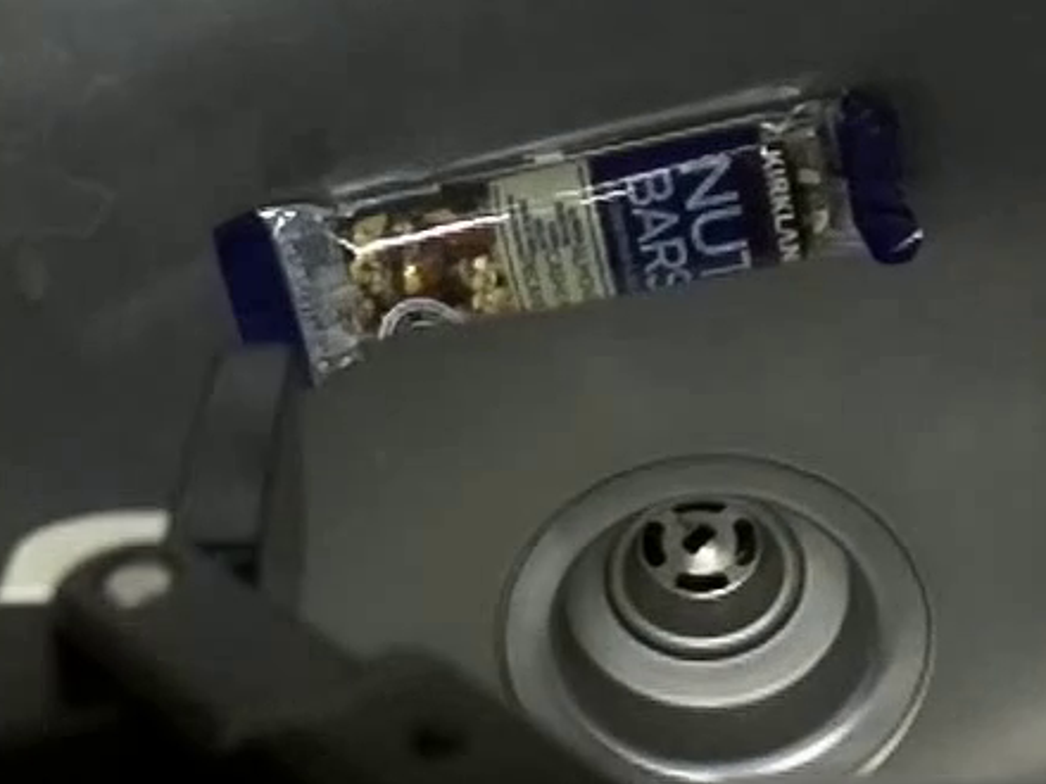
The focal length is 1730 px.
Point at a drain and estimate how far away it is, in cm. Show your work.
Location: (714, 647)
Opposite edges: (505, 618), (928, 618)
Apparent size = 928 - 505 = 423 px
Physical size ~ 11.2 cm
Depth = focal length * physical size / apparent size = 1730 * 11.2 / 423 = 45.8 cm
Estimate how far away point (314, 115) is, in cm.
41.3
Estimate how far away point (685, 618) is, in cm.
49.2
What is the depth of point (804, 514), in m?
0.451
